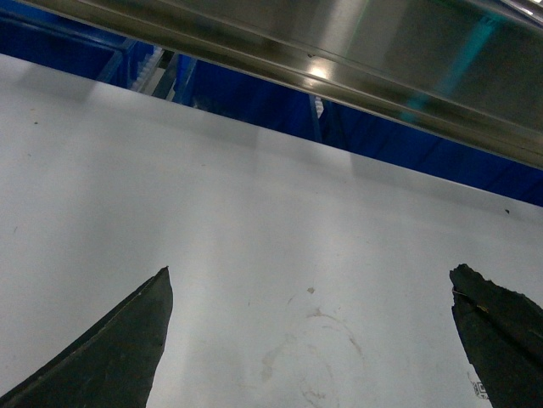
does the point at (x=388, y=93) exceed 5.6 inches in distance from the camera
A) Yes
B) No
A
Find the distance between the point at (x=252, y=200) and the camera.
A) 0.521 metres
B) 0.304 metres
B
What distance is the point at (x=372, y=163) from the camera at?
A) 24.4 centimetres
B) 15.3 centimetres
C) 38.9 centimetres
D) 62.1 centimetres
C
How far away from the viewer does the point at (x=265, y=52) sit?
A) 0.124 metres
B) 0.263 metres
B
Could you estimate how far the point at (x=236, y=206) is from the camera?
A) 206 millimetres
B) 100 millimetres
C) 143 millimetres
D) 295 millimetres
D
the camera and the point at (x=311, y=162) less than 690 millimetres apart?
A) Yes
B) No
A
